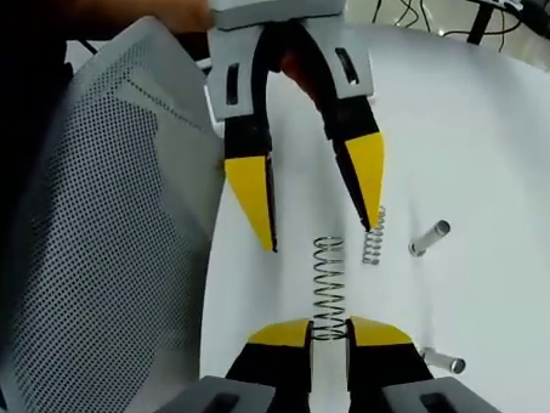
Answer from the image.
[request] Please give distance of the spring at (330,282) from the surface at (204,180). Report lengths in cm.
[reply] 17.0 cm
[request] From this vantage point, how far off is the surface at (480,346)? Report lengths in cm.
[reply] 15.1 cm
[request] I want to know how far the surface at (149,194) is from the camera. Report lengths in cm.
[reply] 21.7 cm
